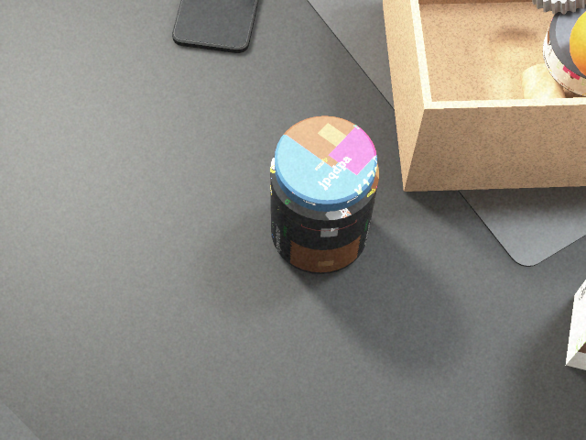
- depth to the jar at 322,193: 62.7 cm
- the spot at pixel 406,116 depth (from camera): 73.2 cm
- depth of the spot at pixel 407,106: 72.6 cm
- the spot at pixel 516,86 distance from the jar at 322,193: 27.1 cm
